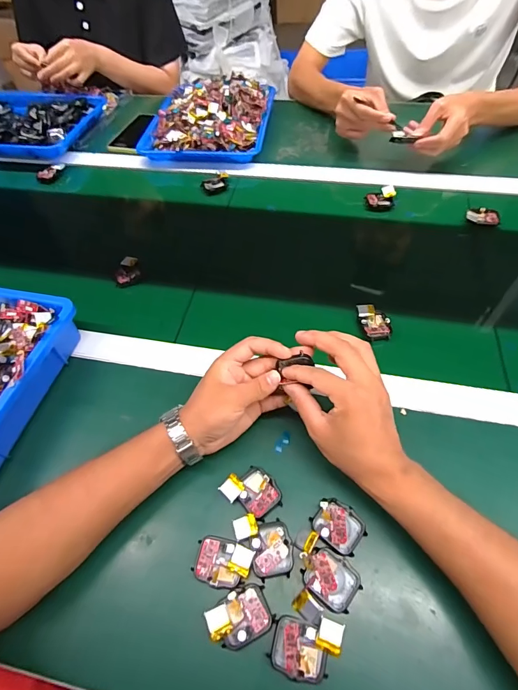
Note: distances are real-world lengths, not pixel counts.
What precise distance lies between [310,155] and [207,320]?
1.337ft

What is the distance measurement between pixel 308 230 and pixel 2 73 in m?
1.717

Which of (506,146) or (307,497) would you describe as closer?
(307,497)

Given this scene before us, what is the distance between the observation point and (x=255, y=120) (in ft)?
2.443

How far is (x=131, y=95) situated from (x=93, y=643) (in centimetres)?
106.1

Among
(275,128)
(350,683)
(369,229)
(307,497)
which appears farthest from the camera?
(369,229)

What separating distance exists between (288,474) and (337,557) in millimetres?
89

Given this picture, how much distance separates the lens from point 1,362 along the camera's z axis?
0.416 m

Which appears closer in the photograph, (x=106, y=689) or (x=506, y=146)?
(x=106, y=689)

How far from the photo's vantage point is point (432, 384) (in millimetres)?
498

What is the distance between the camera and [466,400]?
1.483ft

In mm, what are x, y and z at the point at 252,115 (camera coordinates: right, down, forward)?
(-12, -456, 745)

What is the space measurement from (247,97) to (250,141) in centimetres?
12.6

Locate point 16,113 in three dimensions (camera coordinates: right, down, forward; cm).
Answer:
(-53.2, -50.7, 82.1)

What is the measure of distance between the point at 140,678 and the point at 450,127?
80.7 centimetres

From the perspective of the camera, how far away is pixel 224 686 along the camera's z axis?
30.4 cm

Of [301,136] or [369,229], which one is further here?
[369,229]

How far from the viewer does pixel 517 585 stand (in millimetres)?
268

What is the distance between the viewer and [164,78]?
0.943m

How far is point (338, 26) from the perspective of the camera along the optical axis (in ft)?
2.623

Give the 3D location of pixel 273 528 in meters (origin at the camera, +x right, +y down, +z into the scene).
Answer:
(0.014, 0.175, 0.357)

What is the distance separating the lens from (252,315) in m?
0.610

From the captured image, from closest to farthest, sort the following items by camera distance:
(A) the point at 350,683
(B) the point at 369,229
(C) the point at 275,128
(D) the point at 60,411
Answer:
(A) the point at 350,683, (D) the point at 60,411, (C) the point at 275,128, (B) the point at 369,229
